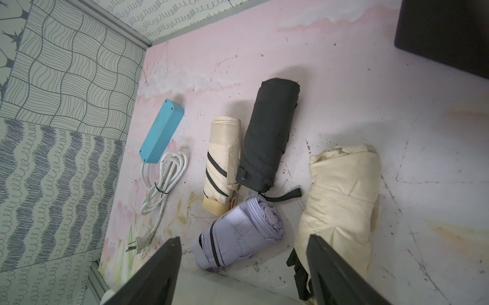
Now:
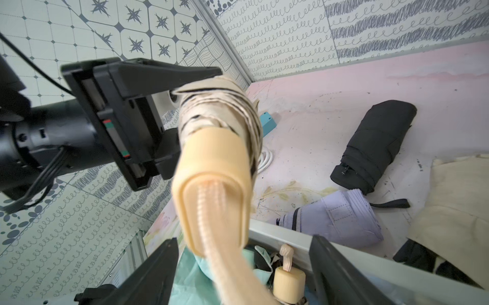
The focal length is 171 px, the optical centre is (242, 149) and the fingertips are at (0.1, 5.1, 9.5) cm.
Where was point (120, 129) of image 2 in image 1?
out of view
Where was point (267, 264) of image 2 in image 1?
out of view
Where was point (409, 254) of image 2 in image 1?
[294, 261]
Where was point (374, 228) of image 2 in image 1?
[272, 234]
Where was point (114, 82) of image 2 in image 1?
out of view
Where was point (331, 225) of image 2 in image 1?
[239, 240]
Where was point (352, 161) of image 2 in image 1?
[248, 164]
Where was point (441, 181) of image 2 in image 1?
[314, 184]
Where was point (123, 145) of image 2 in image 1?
out of view
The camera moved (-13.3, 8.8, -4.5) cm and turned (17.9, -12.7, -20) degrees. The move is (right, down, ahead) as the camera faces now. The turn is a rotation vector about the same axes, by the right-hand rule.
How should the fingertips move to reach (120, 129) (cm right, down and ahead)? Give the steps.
Same point in image 1: out of view, so can't triangulate
Depth ≈ 12.6 cm
Right of the camera ≈ -8.9 cm
Down from the camera ≈ -1.3 cm
Offset = (right, down, depth) - fingertips = (-8.9, -1.3, 12.6) - (0.1, 5.1, 9.5) = (-9.0, -6.4, 3.1) cm
Between the fingers? no
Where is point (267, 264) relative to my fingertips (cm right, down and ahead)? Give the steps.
Same point in image 1: out of view, so can't triangulate
Depth ≈ 19.9 cm
Right of the camera ≈ 3.0 cm
Down from the camera ≈ 12.5 cm
Offset = (right, down, depth) - fingertips = (3.0, 12.5, 19.9) - (0.1, 5.1, 9.5) = (2.9, 7.4, 10.4) cm
Between the fingers? no
